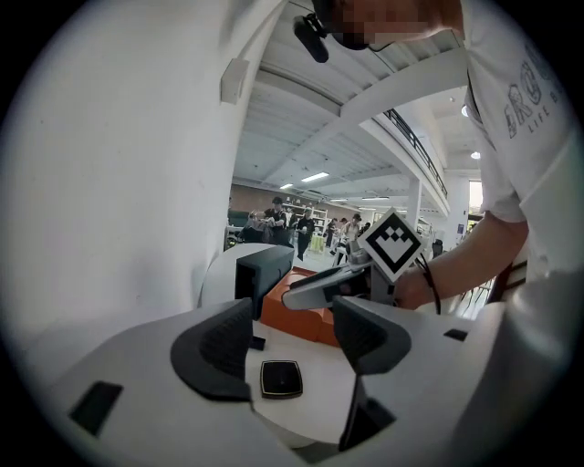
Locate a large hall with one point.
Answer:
(292, 223)

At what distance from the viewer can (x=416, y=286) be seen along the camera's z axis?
0.458 feet

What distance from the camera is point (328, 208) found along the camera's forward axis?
4978mm

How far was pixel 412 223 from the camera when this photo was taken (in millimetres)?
2510

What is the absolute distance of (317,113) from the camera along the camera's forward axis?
162.6 centimetres

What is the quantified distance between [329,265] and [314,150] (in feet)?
9.995

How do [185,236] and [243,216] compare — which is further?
[243,216]

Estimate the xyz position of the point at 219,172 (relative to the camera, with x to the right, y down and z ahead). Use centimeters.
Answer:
(-34.1, -28.7, 57.1)

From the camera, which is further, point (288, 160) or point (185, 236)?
point (288, 160)

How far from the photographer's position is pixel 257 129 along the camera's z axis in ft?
7.152

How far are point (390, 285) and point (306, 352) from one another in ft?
0.761

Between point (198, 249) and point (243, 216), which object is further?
point (243, 216)

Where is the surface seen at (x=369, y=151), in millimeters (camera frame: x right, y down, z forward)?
(1547, -1669, 2342)

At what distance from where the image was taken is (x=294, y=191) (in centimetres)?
537.0

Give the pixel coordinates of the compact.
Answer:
(282, 379)

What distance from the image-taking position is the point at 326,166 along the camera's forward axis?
11.293ft

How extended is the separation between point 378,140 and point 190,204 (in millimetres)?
2356

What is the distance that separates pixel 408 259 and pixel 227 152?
98.9 centimetres

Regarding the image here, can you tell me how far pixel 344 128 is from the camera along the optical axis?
152.7 cm
